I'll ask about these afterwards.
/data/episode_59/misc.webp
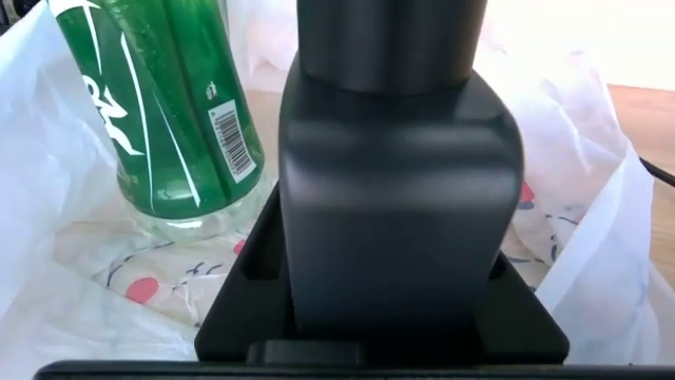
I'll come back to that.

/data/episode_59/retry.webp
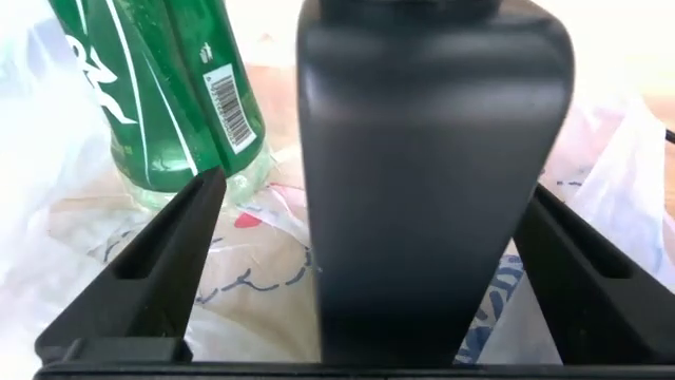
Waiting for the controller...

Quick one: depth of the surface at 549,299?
9.2cm
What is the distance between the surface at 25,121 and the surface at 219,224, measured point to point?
8.0cm
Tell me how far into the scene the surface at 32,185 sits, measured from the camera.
13.0cm
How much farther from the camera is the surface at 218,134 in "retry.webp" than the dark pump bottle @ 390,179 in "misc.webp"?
9.9cm
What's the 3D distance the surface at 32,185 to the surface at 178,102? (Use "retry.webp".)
6.1cm
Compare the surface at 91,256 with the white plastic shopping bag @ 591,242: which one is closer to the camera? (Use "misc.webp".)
the white plastic shopping bag @ 591,242
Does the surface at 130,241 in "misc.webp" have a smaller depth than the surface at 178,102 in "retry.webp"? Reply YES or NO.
NO
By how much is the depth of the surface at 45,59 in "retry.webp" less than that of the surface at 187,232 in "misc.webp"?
3.2cm
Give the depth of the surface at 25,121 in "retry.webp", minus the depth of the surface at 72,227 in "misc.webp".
-2.5cm
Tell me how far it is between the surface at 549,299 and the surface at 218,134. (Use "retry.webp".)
13.1cm
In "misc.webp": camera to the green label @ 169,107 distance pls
13.6cm
